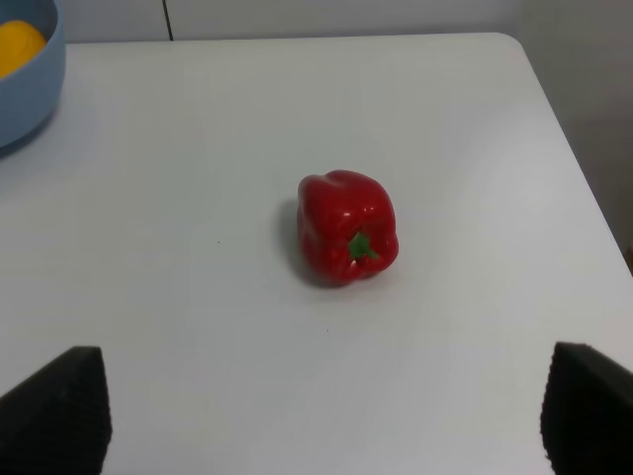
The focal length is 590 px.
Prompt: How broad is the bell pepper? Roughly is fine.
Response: around 3 inches

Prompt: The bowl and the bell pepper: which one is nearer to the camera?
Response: the bell pepper

